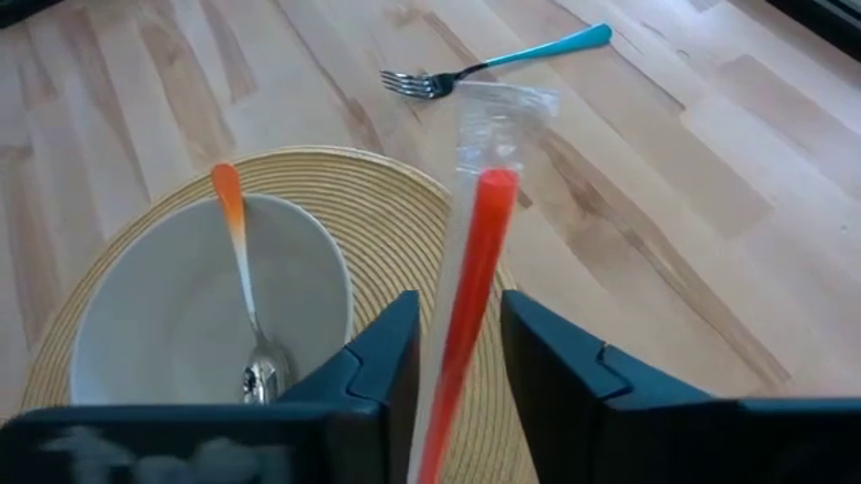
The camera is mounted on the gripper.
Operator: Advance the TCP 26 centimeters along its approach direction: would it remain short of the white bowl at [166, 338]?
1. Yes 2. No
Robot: 2
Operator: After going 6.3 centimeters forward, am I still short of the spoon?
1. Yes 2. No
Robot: 1
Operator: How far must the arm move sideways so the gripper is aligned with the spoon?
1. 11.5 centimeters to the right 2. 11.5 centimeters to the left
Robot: 2
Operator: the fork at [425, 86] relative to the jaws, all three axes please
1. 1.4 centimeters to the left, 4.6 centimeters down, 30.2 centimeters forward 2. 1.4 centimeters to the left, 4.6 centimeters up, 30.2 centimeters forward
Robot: 2
